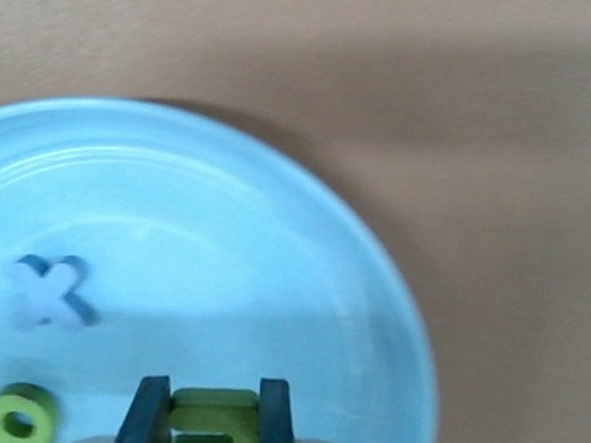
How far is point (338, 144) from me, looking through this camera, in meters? roughly 0.191 meters
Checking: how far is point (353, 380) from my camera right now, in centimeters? roughly 20.4 centimeters
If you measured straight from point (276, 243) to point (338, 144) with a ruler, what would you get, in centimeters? roughly 3.6 centimeters
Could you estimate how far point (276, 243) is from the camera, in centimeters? roughly 19.1 centimeters
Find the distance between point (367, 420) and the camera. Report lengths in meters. roughly 0.205 meters
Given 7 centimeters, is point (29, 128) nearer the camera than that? no
